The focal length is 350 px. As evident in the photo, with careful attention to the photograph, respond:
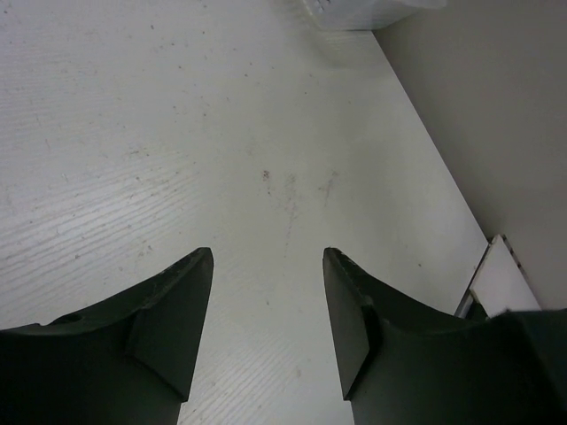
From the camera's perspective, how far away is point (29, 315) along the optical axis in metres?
0.184

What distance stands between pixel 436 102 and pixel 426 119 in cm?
3.1

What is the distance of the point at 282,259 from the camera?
303mm

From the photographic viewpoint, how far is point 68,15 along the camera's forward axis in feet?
0.824

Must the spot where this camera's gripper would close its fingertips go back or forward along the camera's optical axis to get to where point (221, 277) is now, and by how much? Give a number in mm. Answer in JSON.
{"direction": "forward", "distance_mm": 112}

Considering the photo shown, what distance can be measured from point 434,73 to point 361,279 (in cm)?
60.5

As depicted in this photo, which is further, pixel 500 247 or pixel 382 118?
pixel 500 247

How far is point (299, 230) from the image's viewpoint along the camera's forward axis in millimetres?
327

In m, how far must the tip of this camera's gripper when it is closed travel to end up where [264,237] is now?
0.149

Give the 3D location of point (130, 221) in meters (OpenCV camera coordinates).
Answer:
(-0.099, 0.003, 0.232)

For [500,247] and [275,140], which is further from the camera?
[500,247]

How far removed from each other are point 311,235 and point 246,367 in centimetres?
13.5

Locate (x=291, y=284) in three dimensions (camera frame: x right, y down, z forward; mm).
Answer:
(13, 58, 301)

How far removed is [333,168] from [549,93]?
0.381m

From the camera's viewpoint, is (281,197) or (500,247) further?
(500,247)

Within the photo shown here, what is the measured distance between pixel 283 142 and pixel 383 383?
0.302 m

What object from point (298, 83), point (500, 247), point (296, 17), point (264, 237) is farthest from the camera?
point (500, 247)

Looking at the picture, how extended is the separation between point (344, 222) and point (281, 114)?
0.133 m

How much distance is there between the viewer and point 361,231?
0.385m

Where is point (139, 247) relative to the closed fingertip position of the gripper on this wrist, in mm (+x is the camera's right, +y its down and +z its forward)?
(-87, 4, 81)

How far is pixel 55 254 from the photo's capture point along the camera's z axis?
0.200 metres

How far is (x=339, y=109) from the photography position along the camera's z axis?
0.437m

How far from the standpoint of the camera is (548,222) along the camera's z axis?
0.569 meters

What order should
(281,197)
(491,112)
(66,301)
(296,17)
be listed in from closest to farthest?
(66,301) → (281,197) → (296,17) → (491,112)

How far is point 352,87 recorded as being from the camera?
47.5 centimetres

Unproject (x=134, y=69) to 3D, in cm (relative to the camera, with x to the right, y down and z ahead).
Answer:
(-11.3, -11.7, 27.1)

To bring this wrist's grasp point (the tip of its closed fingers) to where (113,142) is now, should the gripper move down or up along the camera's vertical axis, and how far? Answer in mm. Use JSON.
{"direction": "up", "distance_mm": 69}
